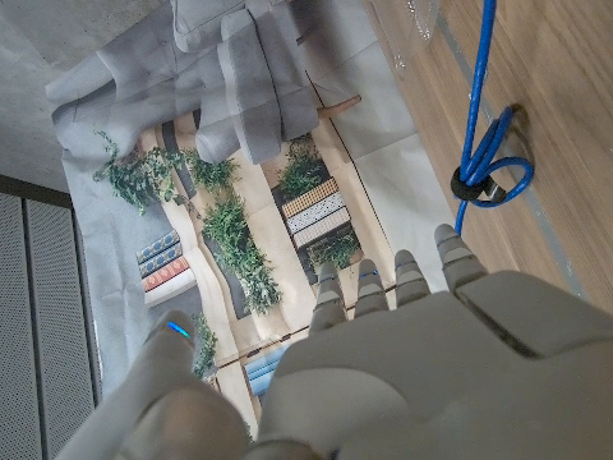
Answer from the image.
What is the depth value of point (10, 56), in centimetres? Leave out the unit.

96.6

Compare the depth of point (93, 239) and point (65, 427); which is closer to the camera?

point (93, 239)

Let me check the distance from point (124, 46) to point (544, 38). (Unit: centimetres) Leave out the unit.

106.8

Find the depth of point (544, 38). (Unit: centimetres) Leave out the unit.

18.3

